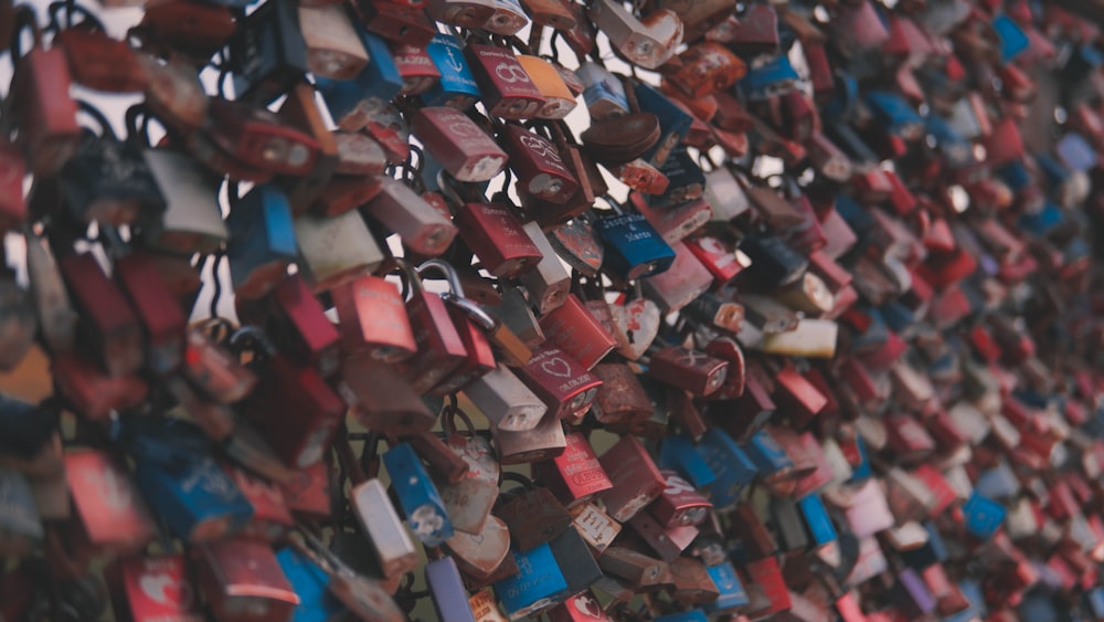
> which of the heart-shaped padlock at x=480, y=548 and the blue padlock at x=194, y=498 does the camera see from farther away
the heart-shaped padlock
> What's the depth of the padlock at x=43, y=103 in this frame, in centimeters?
60.8 cm
